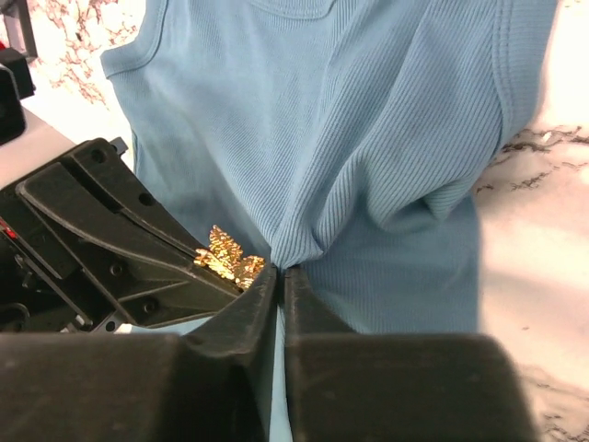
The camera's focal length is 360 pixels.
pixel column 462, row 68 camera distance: 0.13m
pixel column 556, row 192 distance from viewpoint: 0.13m
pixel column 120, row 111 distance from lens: 0.33m
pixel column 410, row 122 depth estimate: 0.13m
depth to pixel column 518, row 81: 0.12m
